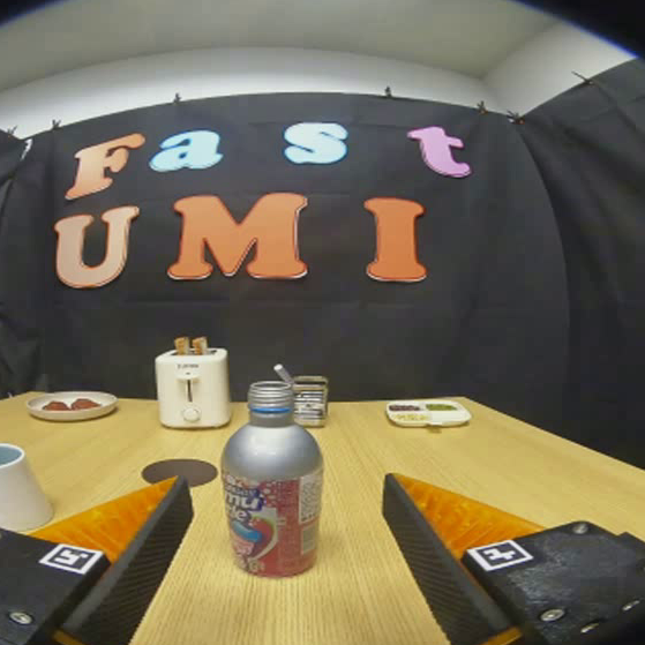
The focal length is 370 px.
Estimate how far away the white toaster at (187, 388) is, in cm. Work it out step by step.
Physical span ≈ 13.3 cm
Edges: (158, 391), (228, 386)
Span in pixels = √((228 - 158)² + (391 - 386)²) = 70 px
Depth = focal length · physical span / span in pixels = 370 · 13.3 / 70 = 70.3 cm
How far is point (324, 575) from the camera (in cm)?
23.5
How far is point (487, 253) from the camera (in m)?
0.835
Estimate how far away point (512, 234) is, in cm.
80.4
